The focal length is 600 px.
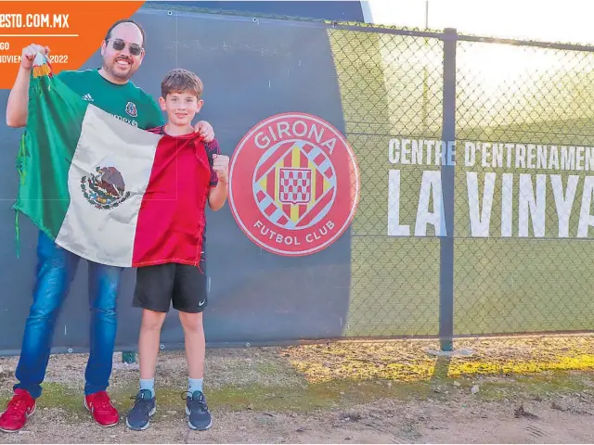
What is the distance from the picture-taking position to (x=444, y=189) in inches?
166

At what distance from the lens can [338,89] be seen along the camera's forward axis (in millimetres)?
3972

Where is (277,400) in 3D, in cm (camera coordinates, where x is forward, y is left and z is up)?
(355, 12, -106)

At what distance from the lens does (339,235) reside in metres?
4.01

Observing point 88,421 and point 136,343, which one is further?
point 136,343

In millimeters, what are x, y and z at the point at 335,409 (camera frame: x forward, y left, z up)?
(3428, -221, -1075)

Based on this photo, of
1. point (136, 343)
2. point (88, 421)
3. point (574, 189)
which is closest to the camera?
point (88, 421)

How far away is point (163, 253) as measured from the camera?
3.02 metres

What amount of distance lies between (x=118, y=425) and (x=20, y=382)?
0.54 metres

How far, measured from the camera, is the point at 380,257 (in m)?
4.11

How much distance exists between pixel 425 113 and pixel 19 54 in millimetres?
2633

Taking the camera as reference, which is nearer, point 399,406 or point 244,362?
point 399,406

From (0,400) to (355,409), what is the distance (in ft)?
6.63

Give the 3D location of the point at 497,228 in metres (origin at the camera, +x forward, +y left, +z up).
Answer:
(4.31, -1.44, -0.04)

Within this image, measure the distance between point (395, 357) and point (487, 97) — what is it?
6.62 feet

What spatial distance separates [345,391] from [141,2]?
8.93 feet

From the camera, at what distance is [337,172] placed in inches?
157

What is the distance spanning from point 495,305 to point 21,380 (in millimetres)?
3137

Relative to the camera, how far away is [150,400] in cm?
307

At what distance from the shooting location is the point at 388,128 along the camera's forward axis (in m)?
4.09

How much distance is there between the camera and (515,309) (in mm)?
4377

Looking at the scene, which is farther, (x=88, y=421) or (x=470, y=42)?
(x=470, y=42)

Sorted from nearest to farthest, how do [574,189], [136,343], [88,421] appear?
[88,421] < [136,343] < [574,189]
